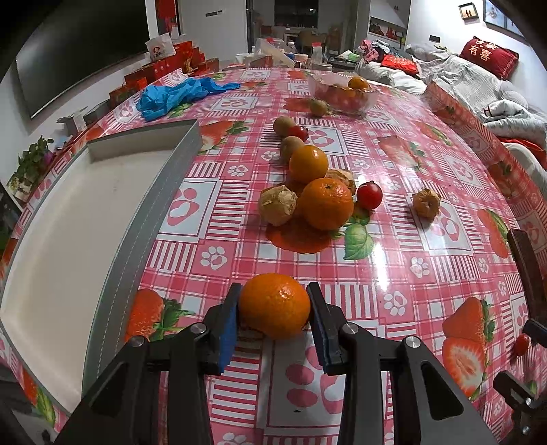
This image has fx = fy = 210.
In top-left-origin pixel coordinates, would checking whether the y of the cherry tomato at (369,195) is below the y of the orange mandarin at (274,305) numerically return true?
yes

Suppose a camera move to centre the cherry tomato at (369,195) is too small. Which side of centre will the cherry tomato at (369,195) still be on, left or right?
right

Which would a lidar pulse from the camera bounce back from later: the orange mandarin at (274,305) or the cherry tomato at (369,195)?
the cherry tomato

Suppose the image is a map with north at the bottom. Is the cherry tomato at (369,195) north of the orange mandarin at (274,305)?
no

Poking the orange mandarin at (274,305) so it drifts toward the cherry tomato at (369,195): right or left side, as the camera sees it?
left

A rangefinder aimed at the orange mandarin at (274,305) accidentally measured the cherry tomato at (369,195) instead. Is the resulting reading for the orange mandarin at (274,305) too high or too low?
too high

